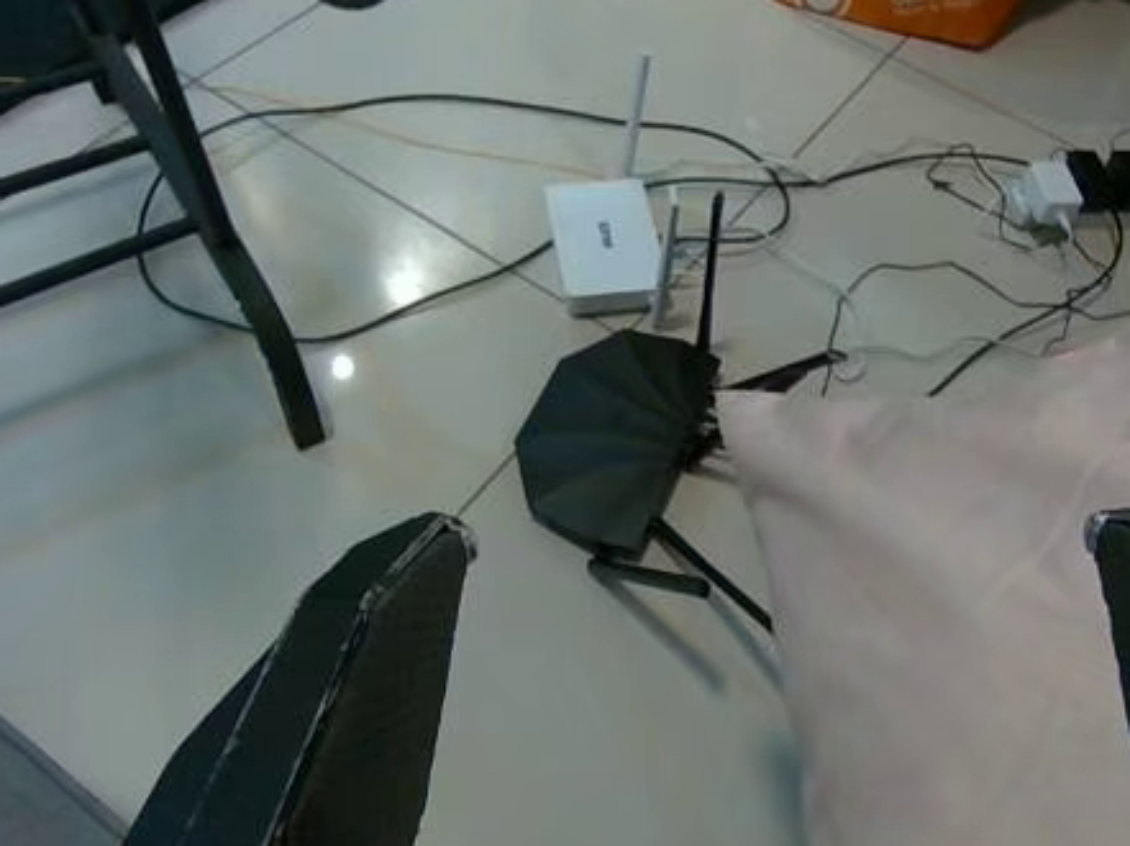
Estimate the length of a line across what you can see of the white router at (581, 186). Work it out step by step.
Real span: about 9.2 cm
Opposite edges: (548, 188), (641, 183)
Span in pixels = sqrt((641 - 548)^2 + (188 - 183)^2) = 93 px
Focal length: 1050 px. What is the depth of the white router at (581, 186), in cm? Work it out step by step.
Depth = focal length * real span / span in pixels = 1050 * 9.2 / 93 = 103.9 cm
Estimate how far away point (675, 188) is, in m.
1.097
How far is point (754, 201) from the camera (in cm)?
110.9
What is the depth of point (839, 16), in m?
1.292
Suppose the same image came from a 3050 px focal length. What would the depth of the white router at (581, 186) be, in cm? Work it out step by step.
Depth = focal length * real span / span in pixels = 3050 * 9.2 / 93 = 301.7 cm
